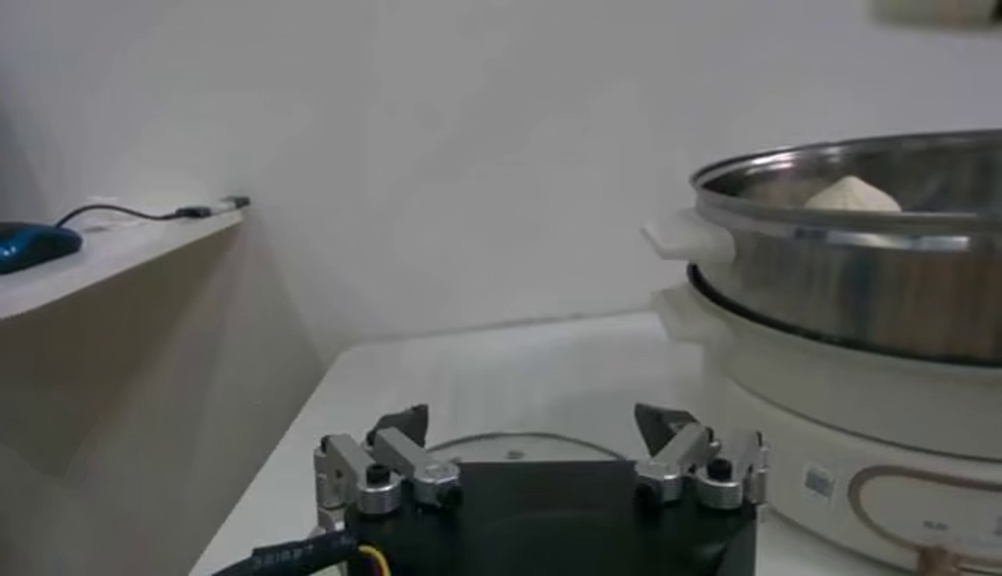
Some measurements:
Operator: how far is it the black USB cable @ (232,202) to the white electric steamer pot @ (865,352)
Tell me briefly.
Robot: About 67.7 cm apart.
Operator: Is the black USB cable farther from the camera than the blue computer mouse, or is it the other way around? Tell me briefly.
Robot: The black USB cable, I'd say.
